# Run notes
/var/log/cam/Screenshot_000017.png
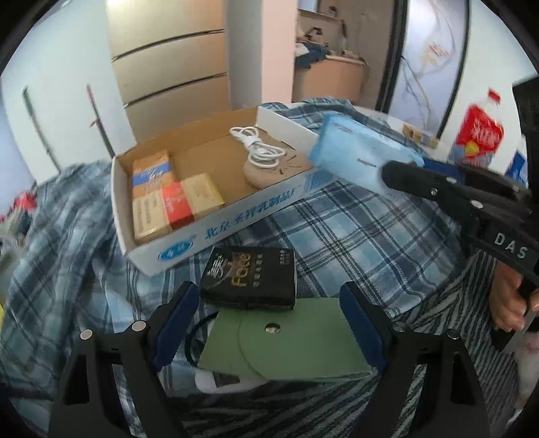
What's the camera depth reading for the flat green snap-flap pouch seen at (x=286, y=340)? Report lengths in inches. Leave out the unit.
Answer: 4.3
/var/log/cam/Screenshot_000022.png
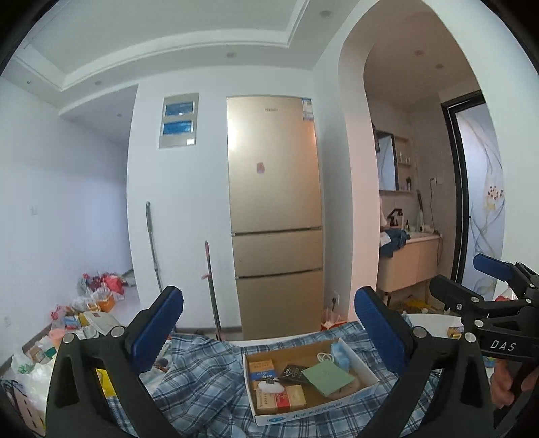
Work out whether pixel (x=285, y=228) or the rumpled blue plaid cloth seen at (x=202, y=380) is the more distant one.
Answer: pixel (x=285, y=228)
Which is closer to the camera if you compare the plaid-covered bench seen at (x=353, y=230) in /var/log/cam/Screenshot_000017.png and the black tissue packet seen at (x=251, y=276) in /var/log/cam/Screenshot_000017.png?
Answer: black tissue packet
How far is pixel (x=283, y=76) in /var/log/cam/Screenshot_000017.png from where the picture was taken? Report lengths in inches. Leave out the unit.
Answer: 41.7
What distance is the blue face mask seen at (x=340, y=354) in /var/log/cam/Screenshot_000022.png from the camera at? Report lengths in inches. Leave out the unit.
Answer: 15.1
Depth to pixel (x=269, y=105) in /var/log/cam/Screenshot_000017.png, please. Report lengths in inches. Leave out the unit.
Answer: 16.3
